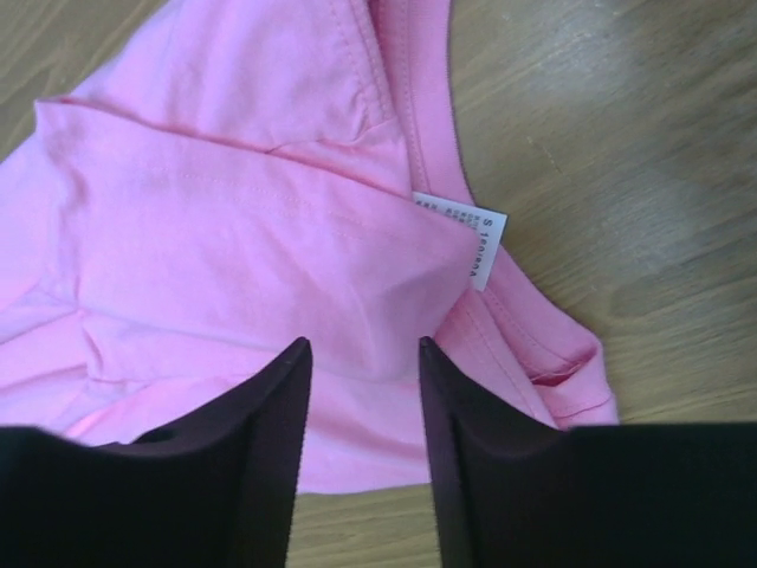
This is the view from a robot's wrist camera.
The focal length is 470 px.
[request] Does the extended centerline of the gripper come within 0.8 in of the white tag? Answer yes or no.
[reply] No.
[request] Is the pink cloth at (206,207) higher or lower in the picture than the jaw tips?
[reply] Higher.
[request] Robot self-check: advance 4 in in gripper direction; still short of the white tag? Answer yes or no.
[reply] No.
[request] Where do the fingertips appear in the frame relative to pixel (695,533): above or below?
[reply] Above.
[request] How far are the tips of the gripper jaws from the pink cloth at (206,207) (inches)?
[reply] 3.9 in.
